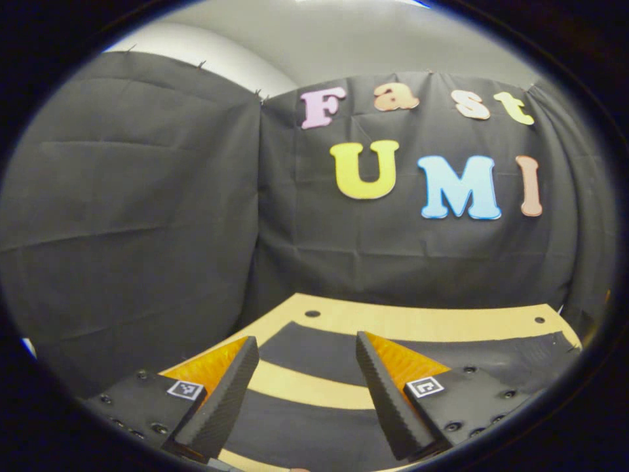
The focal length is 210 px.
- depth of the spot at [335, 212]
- It's 1.06 m away.
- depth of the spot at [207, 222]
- It's 1.00 m away.
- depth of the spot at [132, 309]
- It's 0.60 m away.
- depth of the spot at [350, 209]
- It's 1.02 m away.
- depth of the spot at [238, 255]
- It's 1.20 m away.
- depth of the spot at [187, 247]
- It's 0.89 m away.
